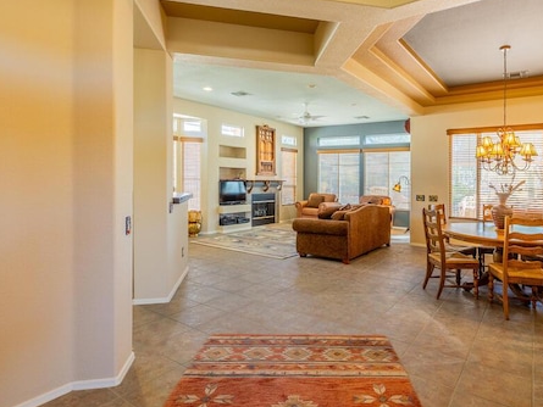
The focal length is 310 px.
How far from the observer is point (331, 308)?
3.36 m

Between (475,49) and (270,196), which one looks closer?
(475,49)

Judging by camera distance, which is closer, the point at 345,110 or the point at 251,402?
the point at 251,402

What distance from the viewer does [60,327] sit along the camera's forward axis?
224 cm

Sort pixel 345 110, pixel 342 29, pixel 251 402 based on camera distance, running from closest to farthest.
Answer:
pixel 251 402 < pixel 342 29 < pixel 345 110

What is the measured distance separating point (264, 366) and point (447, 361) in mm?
1409

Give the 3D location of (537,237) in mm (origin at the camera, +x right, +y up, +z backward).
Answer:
(2604, -331, -2655)

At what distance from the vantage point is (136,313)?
3.50m

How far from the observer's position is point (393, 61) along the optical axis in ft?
14.4

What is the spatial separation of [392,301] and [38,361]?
311 cm

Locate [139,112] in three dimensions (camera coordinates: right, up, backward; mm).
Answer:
(-1393, 999, -3595)

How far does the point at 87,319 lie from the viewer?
7.52 ft

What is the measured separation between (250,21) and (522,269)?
4063mm

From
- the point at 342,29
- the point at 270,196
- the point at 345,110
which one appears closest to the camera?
the point at 342,29

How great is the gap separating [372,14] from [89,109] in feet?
7.76

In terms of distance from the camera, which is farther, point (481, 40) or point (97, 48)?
point (481, 40)

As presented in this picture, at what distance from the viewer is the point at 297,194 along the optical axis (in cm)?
1120

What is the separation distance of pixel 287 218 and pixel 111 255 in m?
8.67

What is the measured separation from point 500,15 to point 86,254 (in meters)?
4.50

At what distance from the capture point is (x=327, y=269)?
484 centimetres

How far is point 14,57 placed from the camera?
2.00 metres

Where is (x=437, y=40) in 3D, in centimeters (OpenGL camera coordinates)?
(221, 217, -374)

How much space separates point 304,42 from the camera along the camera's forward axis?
12.7ft
